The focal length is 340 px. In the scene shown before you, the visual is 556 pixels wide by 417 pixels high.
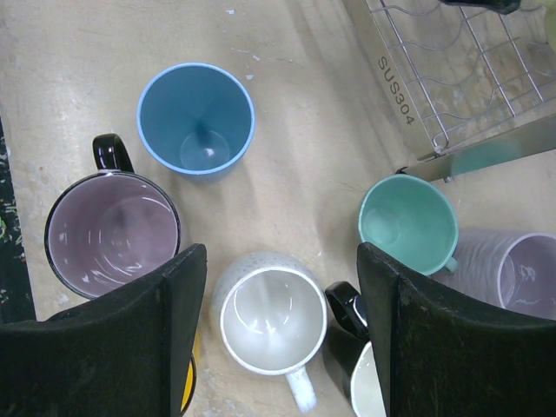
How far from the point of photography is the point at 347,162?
0.36 metres

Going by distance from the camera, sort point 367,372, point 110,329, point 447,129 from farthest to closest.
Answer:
point 447,129 → point 367,372 → point 110,329

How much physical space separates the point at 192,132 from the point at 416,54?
0.26 meters

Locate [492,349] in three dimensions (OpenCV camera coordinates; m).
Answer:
(0.033, 0.022, 0.053)

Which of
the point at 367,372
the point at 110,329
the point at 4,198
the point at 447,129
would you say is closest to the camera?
the point at 110,329

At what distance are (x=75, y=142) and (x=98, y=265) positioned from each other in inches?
5.02

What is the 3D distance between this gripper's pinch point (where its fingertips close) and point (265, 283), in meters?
0.19

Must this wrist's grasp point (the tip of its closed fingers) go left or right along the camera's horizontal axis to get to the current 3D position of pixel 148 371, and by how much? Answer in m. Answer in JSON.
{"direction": "left", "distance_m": 0.033}

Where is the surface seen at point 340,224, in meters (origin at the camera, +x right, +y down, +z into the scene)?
(0.057, 0.012, 0.350)

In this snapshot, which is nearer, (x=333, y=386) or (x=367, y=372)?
(x=367, y=372)

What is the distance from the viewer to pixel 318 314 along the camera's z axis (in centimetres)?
25.6

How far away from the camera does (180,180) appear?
0.33 meters

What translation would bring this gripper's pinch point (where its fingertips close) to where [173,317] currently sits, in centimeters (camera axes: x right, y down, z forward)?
(-3.3, 1.6, -4.6)

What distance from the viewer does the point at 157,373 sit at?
0.09 m

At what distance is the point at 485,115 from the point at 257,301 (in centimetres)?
33.0

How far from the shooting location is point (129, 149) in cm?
32.1

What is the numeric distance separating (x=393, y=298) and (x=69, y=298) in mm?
305

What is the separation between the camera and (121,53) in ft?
1.07

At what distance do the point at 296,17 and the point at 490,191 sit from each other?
0.943 ft

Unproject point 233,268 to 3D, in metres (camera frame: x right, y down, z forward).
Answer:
(-0.040, 0.044, 0.272)

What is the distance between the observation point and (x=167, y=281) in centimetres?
10.0

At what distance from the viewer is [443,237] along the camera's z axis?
31.2 cm

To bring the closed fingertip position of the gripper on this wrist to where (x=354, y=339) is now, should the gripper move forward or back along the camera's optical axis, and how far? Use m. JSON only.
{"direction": "forward", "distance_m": 0.094}

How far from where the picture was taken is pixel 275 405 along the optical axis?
32.5 centimetres

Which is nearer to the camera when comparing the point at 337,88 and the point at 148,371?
the point at 148,371

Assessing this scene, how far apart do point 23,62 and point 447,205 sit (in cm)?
41.0

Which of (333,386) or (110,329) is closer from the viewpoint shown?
(110,329)
